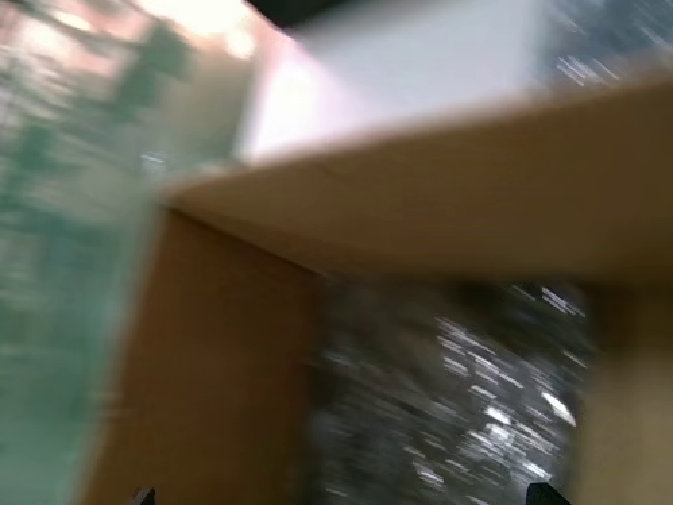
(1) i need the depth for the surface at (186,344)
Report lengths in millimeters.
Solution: 276 mm
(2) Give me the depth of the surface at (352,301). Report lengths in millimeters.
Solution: 360 mm
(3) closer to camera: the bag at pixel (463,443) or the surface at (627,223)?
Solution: the surface at (627,223)
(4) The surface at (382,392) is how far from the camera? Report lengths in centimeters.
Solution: 32.5 cm
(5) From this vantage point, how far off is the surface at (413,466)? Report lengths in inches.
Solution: 11.6 in
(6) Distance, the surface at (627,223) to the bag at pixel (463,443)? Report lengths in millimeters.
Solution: 149 mm
